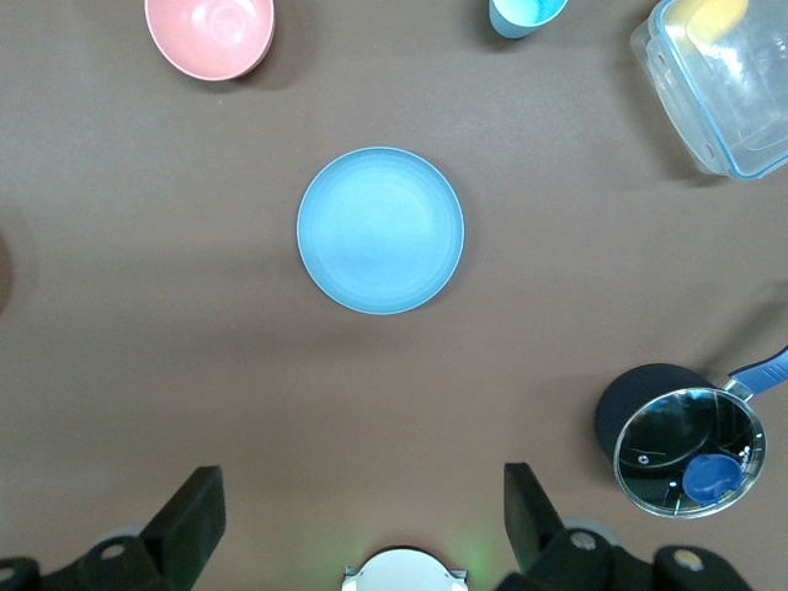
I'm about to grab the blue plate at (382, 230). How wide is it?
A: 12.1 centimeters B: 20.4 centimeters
B
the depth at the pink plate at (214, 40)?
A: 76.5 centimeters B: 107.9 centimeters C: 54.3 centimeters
C
